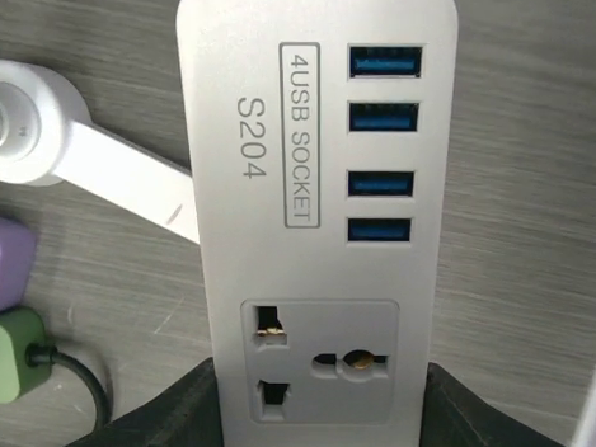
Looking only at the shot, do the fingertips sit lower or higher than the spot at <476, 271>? lower
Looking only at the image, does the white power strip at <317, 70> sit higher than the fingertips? yes
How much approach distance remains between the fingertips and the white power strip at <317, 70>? approximately 1.2 centimeters
